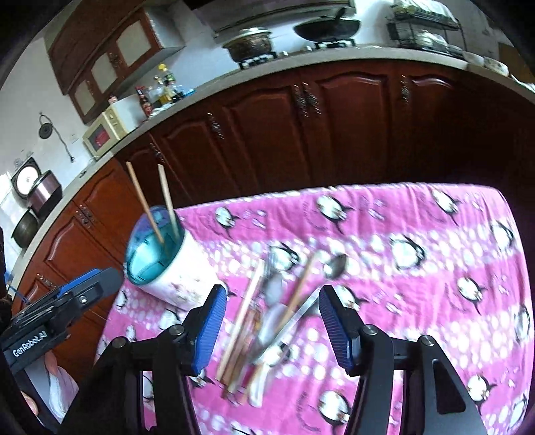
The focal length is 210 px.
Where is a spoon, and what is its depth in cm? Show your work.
Pixel: (335, 265)
Endpoints: (324, 276), (348, 257)
Size in the image = sqrt((348 - 324)^2 + (276 - 257)^2) = 31 px
Physical size ≈ 4.4 cm
Distance = focal length * physical size / size in the image = 210 * 4.4 / 31 = 29.8 cm
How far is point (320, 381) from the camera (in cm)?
19.1
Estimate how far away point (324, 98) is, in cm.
66.8
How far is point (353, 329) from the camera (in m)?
0.075
